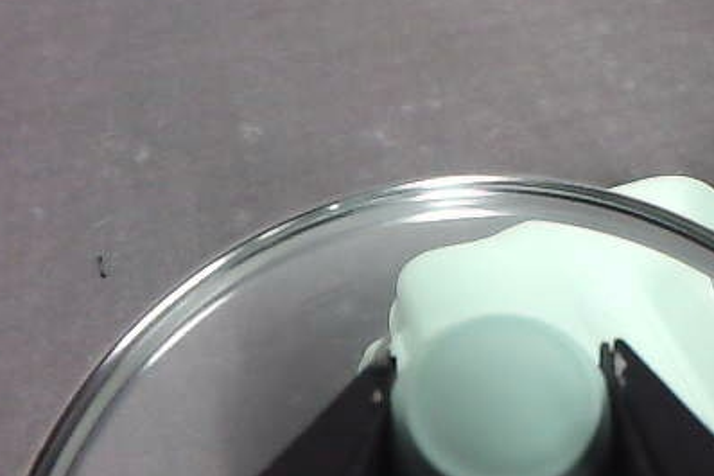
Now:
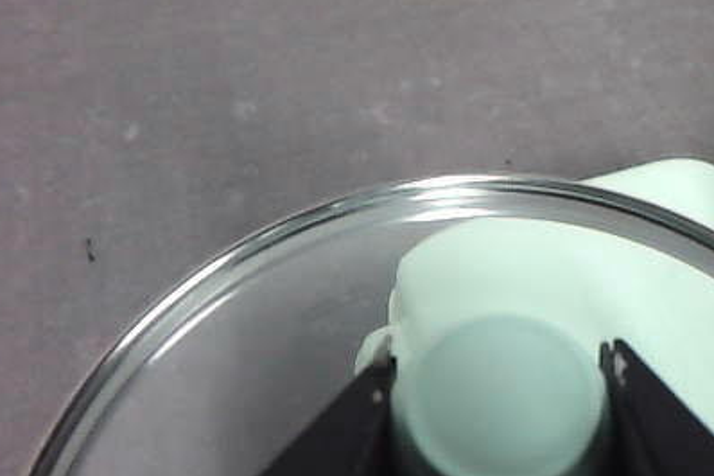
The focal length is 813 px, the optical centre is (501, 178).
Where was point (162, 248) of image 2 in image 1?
[171, 266]
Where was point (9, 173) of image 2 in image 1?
[25, 194]
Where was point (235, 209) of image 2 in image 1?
[242, 227]
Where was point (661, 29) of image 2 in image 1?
[654, 53]
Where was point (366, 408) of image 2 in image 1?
on the gripper
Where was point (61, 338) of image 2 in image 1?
[74, 352]
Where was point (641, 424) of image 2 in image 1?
on the gripper
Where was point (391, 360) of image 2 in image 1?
on the gripper
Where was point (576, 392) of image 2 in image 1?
on the gripper
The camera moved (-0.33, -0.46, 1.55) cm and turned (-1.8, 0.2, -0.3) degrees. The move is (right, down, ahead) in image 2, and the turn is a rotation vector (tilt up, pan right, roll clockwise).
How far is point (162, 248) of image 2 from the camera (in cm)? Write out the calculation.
Match in image 1: (171, 266)
Lens distortion: small
Corrected for the turn = (171, 266) rotated by (1.8, -0.2, 0.3) degrees = (168, 239)
Parallax in y = 239 − 248 = -9 px, too small to triangulate
Depth ≈ 43.1 cm
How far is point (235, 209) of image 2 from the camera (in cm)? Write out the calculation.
Match in image 1: (242, 227)
Lens distortion: small
Corrected for the turn = (242, 227) rotated by (1.8, -0.2, 0.3) degrees = (239, 200)
Parallax in y = 200 − 209 = -9 px, too small to triangulate
Depth ≈ 45.1 cm
